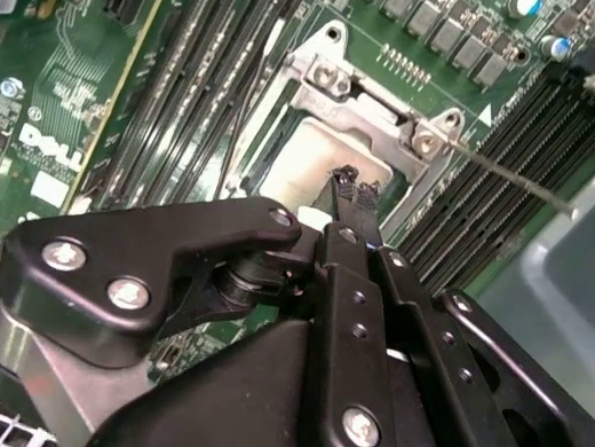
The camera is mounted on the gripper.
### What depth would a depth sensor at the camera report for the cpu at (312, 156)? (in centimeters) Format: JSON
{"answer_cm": 17.5}

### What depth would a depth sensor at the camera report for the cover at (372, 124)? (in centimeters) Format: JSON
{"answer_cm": 16.8}

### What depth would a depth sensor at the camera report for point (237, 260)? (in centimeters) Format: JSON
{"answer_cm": 11.1}

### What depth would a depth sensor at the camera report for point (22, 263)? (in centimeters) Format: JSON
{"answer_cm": 6.7}

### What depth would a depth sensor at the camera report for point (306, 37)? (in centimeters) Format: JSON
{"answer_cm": 16.3}

